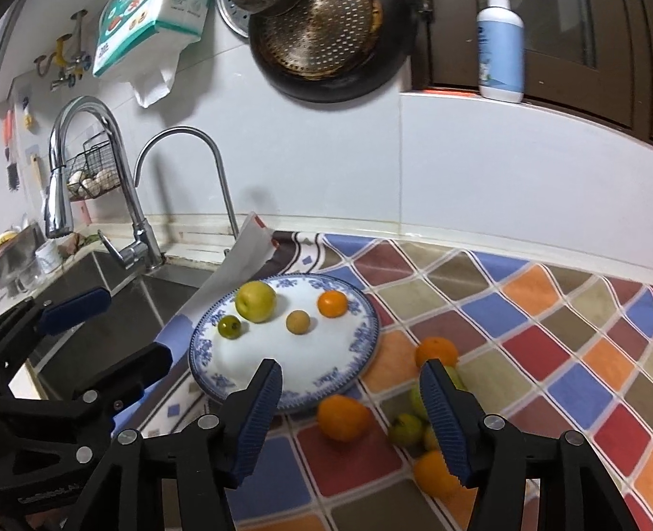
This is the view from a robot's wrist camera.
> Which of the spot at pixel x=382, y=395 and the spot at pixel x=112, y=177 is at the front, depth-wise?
The spot at pixel x=382, y=395
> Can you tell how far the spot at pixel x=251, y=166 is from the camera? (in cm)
45.8 cm
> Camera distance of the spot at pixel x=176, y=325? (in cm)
35.0 cm
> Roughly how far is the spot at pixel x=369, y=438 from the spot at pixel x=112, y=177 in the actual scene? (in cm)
76.7 cm
